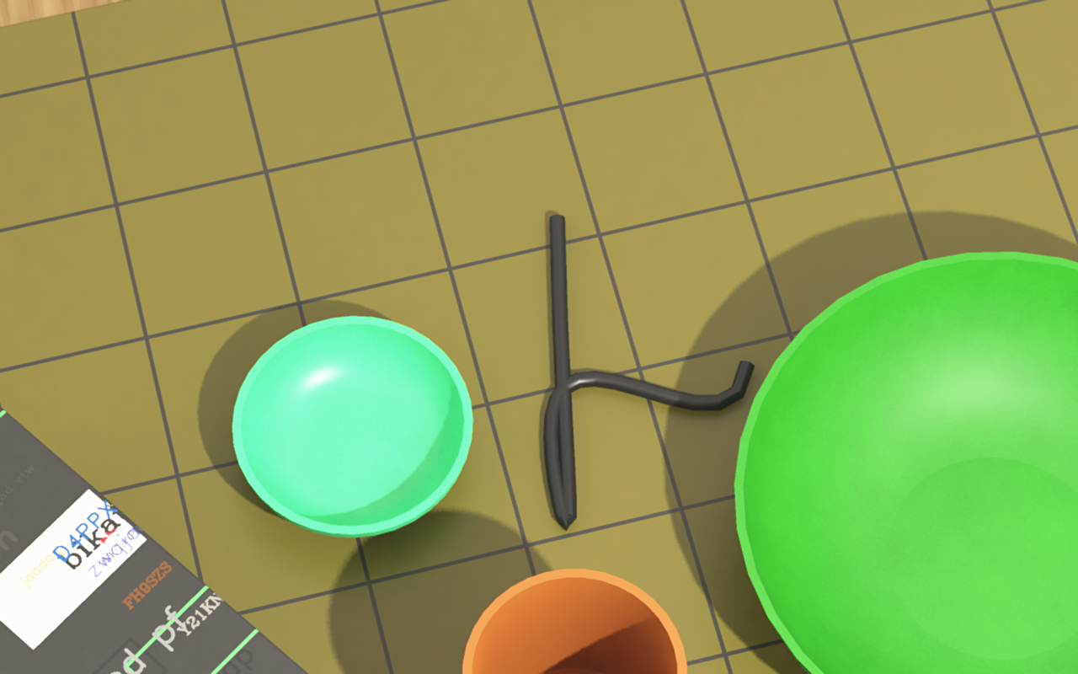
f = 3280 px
> what is distance of the bowl near column 352, row 426 to the camera
119.7 cm
> what is distance of point column 643, row 240 to the camera
123.5 cm
> what is distance of point column 210, row 607 to the camera
109.7 cm
> what is distance of point column 898, row 291 to the camera
117.2 cm
> what is distance of point column 844, row 332 to the camera
117.1 cm
